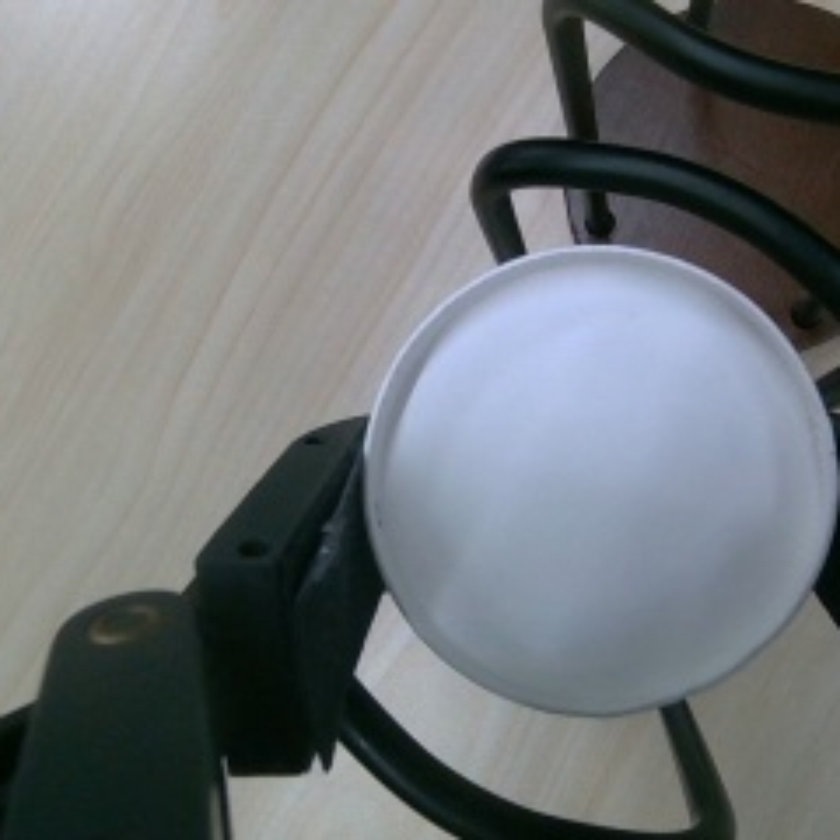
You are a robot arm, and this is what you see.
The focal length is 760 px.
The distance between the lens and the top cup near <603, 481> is 8 cm.
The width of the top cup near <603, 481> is 5 cm.
